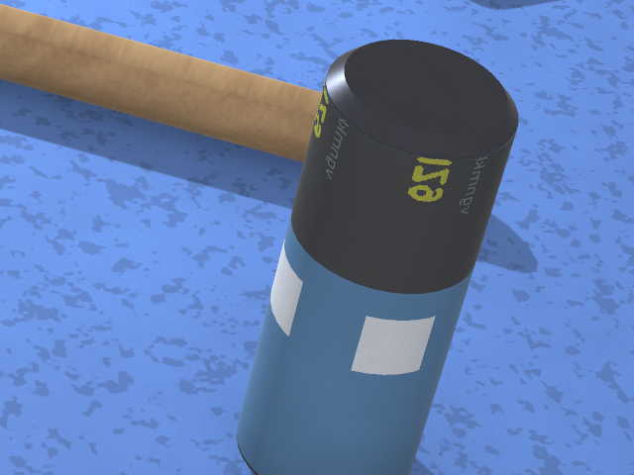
Please give distance of the spot at (271, 66) from the can @ (375, 260). Report lengths in centimetres. Roughly is fine. Tell me briefly. About 25 cm, straight-line.
Please tell me the depth of the can @ (375, 260) as seen from the camera. Report lengths in centimetres. Roughly is fine. Tell me briefly. Roughly 70 cm from the viewpoint.
Say how far the spot at (317, 235) is from the spot at (472, 94). Report lengths in centimetres. Roughly is fine. Answer in a sentence. It's about 6 cm.
How much distance separates the camera from the spot at (154, 57)? Report lengths in centimetres. Roughly is fine. Tell me briefly. Looks like 88 cm.
Are the camera and the spot at (271, 66) more than 55 cm apart? (yes/no) yes
